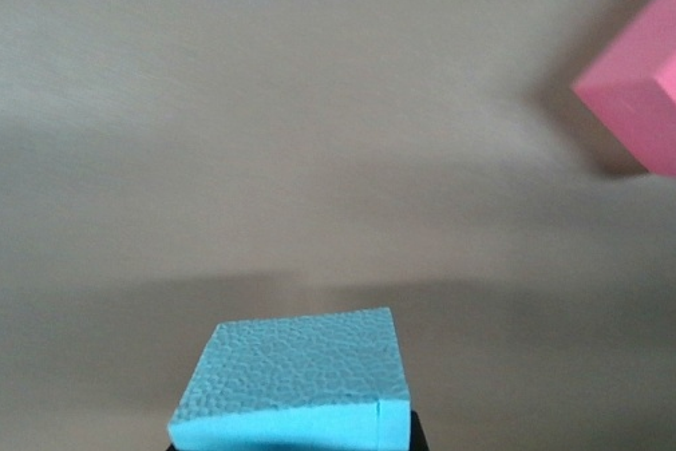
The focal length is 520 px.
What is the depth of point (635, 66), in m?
0.20
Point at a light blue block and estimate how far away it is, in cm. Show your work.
Position in the image: (291, 416)
Edges: (172, 439), (408, 439)
Apparent size = 408 - 172 = 236 px
True size: about 5.5 cm
Distance from the camera = focal length * true size / apparent size = 520 * 5.5 / 236 = 12.1 cm
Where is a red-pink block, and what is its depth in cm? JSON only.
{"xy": [675, 87], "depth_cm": 18.4}
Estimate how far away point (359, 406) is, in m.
0.12
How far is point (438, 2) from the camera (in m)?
0.23
